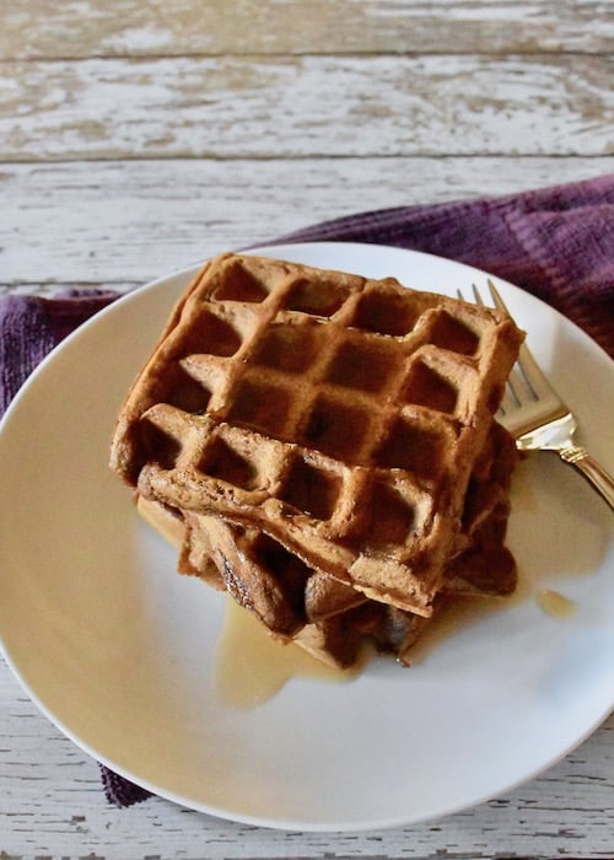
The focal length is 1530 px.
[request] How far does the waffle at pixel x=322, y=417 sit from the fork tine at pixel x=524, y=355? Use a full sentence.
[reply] The 3D distance between the fork tine at pixel x=524, y=355 and the waffle at pixel x=322, y=417 comes to 96 millimetres.
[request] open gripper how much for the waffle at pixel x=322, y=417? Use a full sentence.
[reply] Measured across, the waffle at pixel x=322, y=417 comes to 108 millimetres.
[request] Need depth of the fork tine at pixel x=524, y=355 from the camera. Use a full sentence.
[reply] Along the camera's viewing axis, the fork tine at pixel x=524, y=355 is 540 millimetres out.
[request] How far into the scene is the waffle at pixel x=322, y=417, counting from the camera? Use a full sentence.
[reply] The depth at the waffle at pixel x=322, y=417 is 481 millimetres.
